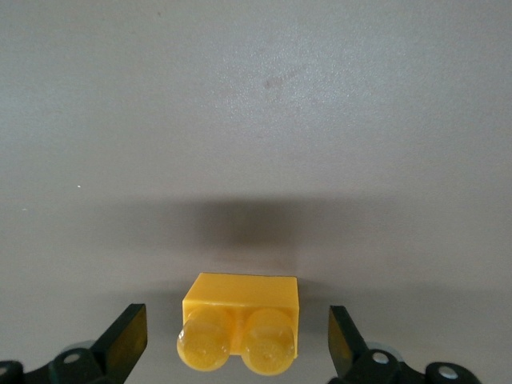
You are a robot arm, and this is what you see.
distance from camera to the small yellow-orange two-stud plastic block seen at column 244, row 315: 16 cm
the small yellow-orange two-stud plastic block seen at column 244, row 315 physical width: 6 cm
